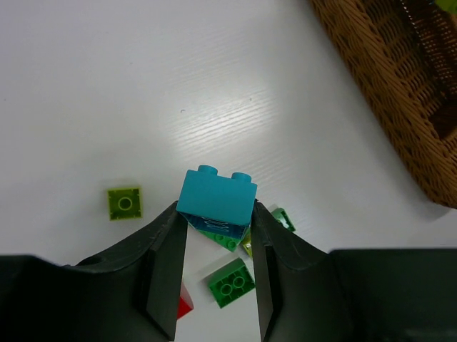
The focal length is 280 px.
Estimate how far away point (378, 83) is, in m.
0.315
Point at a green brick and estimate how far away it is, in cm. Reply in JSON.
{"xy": [232, 281], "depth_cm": 30.9}
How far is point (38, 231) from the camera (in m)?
0.279
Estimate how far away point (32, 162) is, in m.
0.273
